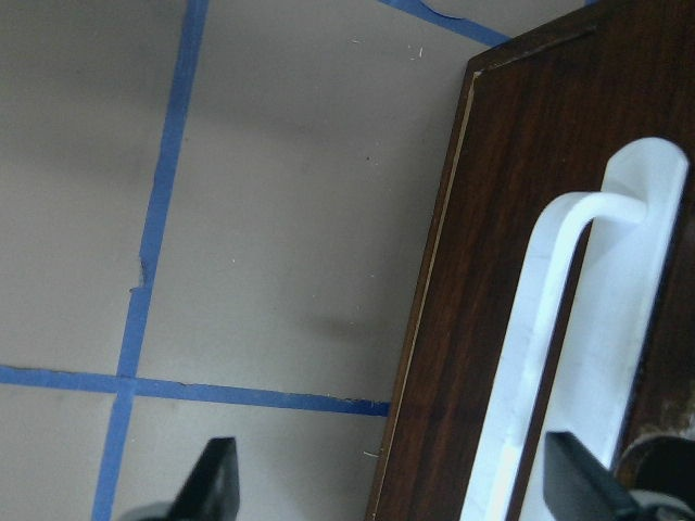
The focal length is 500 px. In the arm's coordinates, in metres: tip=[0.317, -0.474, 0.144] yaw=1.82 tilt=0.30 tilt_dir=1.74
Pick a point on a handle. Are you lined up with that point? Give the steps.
Handle: at (633, 211)
Spot straight below the gripper: (298, 332)
Error right in the picture ≈ 0.073 m
Error up in the picture ≈ 0.073 m
Picture right, in the arm's axes = (cos(yaw), sin(yaw)) = (cos(1.82), sin(1.82)) = (-0.247, 0.969)
Picture up, in the arm's axes = (-sin(yaw), cos(yaw)) = (-0.969, -0.247)
Move = error right × picture right + error up × picture up = 0.073 × (-0.247, 0.969) + 0.073 × (-0.969, -0.247) = (-0.089, 0.053) m
New position = tip + move = (0.317, -0.474) + (-0.089, 0.053) = (0.228, -0.421) m
Length of the move = √((-0.089)² + 0.053²) = 0.104 m
Lined up (within 0.02 m)? 0.104 ≥ 0.02, so no
